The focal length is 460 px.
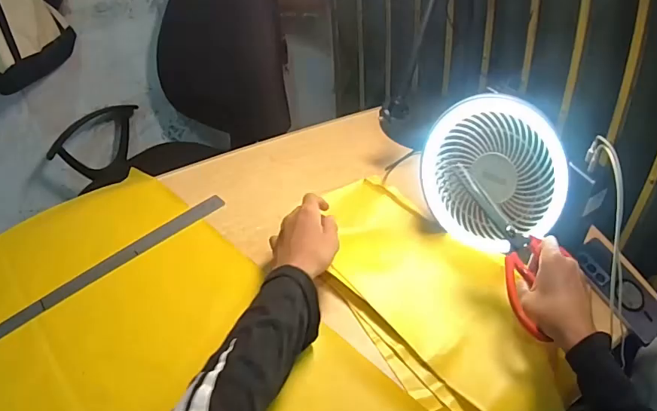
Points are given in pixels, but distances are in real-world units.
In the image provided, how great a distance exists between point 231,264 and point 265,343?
0.226 meters

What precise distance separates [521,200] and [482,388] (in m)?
0.221

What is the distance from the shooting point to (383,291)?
531 millimetres

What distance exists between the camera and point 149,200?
672 mm

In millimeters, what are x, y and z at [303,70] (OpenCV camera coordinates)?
(-64, -410, 1373)

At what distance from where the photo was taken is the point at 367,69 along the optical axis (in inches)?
51.93

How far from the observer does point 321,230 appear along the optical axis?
1.683 feet

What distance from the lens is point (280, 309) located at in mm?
397

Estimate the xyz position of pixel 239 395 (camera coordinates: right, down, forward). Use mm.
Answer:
(-62, 141, 319)

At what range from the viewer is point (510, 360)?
0.449 meters

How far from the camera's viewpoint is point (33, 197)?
127.8 centimetres

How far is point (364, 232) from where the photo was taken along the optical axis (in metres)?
0.591

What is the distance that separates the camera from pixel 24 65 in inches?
35.07

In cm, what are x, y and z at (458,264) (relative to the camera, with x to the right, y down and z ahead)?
(16.0, 6.8, 54.6)
